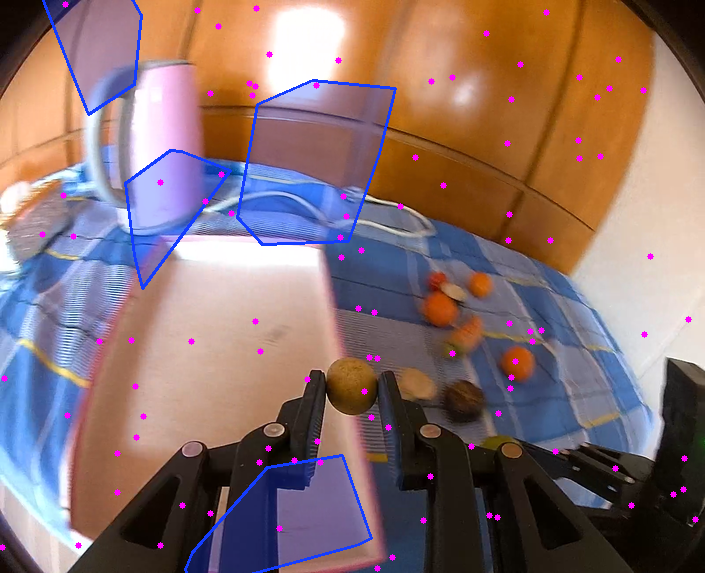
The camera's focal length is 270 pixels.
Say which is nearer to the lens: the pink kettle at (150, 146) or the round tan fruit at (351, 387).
the round tan fruit
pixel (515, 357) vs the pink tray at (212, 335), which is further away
pixel (515, 357)
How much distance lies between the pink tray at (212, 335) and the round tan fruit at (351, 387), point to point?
151 mm
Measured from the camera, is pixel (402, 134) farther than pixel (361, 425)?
yep
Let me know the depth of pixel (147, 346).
179 mm
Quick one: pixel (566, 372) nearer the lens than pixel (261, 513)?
nope
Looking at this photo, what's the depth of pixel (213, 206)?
358 mm
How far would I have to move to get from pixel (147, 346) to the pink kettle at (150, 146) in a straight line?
237 mm
